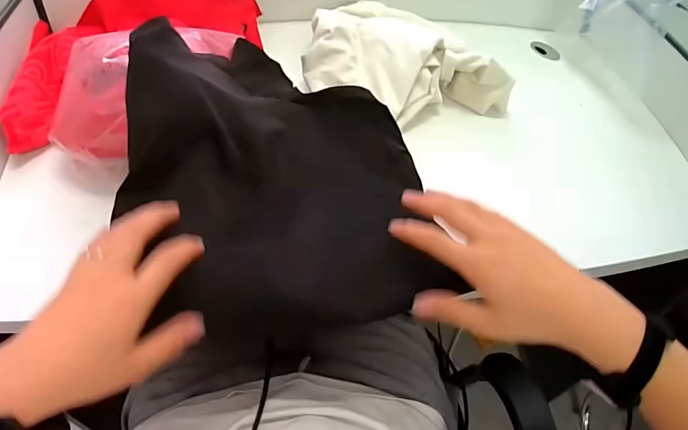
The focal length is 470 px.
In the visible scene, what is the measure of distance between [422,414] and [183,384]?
25.8 cm

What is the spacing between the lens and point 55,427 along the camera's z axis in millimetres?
256

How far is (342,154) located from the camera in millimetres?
483

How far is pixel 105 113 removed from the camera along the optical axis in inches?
15.17

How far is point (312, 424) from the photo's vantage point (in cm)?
39.0

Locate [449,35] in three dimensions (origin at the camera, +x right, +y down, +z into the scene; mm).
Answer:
(157, -243, 602)

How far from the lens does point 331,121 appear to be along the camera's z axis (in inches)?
19.79

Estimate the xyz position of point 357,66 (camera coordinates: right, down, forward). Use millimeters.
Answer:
(23, -182, 559)

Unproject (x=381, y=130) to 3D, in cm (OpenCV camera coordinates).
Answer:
(4.3, -9.1, 50.4)

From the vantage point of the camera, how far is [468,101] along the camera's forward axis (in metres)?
0.60

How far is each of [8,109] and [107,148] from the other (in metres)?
0.18

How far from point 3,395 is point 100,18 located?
0.59 m

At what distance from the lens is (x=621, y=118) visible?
690 millimetres

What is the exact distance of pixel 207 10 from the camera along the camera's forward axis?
23.74 inches

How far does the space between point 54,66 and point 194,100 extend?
306mm

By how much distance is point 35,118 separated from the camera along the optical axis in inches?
18.10
